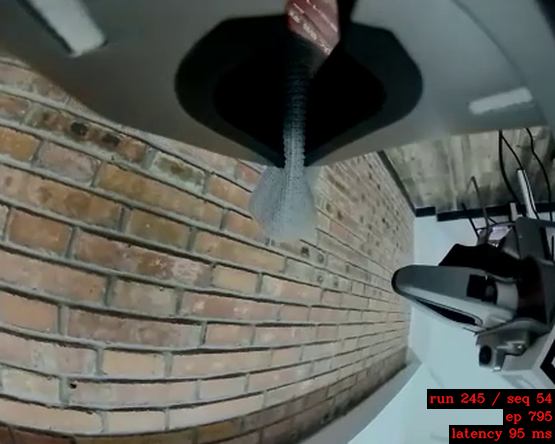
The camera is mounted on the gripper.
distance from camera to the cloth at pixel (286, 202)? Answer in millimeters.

111

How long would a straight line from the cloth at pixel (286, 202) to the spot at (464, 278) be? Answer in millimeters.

148

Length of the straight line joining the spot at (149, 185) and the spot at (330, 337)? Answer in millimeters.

660

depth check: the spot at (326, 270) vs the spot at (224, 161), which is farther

spot at (326, 270)

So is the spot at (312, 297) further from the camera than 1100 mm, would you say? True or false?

False.

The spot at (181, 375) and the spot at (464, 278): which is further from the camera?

spot at (181, 375)

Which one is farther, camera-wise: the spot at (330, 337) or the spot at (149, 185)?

spot at (330, 337)

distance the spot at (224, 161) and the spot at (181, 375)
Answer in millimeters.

439

